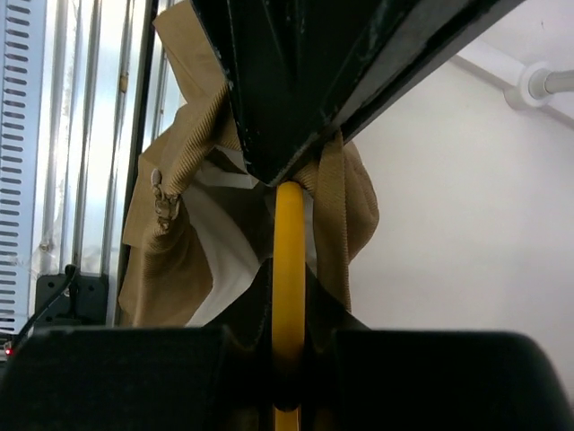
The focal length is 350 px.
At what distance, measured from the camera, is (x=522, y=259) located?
0.519 meters

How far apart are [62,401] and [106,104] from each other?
15.73 inches

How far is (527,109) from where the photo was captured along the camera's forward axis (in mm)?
468

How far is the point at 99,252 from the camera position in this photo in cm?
39.2

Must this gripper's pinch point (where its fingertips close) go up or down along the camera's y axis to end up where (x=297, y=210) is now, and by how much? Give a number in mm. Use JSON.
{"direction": "up", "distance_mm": 22}

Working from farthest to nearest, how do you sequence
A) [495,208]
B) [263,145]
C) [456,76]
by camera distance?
1. [495,208]
2. [456,76]
3. [263,145]

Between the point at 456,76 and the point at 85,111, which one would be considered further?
the point at 456,76

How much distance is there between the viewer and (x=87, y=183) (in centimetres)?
37.5

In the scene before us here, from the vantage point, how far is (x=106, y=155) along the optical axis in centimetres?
37.3

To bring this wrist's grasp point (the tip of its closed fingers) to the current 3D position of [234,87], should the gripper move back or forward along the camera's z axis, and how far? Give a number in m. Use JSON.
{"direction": "back", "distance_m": 0.066}

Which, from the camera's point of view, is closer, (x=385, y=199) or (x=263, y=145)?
(x=263, y=145)

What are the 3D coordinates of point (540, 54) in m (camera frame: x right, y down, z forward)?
(0.329, -0.217, 0.457)

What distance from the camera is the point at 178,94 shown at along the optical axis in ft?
1.235

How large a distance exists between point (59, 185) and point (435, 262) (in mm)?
472

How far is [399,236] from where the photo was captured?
1.532ft

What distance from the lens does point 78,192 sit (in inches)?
14.71

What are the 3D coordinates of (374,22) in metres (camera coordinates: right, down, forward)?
(0.011, -0.026, 0.046)

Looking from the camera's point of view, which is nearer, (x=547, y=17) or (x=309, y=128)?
(x=309, y=128)

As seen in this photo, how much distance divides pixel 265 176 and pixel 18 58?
38.4 centimetres

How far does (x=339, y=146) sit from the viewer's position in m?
0.082

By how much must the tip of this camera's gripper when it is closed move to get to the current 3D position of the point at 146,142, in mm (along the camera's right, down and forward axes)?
(-155, -103, 232)

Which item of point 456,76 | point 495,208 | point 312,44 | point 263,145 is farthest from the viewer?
point 495,208

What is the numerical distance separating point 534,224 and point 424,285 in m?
0.191

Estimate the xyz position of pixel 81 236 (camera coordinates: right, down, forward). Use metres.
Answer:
(-0.231, 0.019, 0.384)

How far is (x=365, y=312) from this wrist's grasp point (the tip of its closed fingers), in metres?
0.362

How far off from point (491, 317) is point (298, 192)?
1.818ft

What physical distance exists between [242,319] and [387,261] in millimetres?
414
